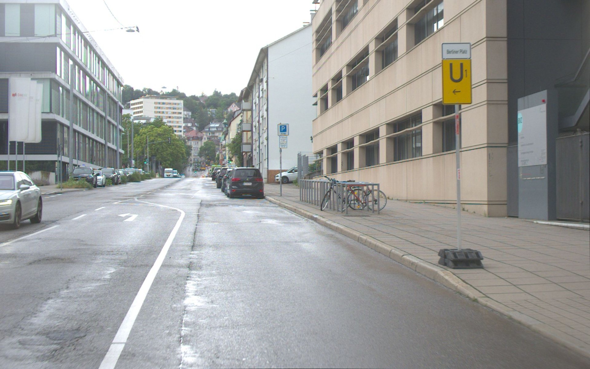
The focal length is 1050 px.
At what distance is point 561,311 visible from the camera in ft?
35.6

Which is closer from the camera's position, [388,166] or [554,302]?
[554,302]

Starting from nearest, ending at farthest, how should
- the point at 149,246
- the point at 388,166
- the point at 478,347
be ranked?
the point at 478,347, the point at 149,246, the point at 388,166

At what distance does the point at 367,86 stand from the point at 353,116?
5548mm

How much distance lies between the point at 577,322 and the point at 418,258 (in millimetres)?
5755

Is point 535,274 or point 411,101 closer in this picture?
point 535,274

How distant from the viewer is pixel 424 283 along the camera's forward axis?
13.8 m

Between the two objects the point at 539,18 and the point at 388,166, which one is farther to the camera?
the point at 388,166

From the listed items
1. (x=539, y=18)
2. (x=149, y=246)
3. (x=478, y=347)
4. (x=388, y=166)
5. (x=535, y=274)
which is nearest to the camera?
(x=478, y=347)

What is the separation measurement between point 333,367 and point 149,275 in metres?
7.07

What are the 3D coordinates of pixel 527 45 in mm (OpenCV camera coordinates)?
(7064, -4040, 31748)

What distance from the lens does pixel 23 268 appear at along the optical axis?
51.8 feet

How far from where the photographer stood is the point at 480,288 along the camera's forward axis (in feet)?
41.3

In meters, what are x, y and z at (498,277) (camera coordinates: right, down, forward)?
(2.61, 1.22, 13.35)

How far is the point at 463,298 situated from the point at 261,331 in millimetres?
3766

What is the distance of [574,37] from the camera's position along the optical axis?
3182 centimetres

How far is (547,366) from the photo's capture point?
8.18 m

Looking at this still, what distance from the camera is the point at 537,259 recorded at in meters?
15.2

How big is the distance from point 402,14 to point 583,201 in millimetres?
21814

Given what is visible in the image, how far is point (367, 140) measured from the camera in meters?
54.8

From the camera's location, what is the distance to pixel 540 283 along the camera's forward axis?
509 inches

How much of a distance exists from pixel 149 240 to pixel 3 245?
9.39 ft

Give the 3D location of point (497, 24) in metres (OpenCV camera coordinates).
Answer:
(5.77, -4.37, 29.69)
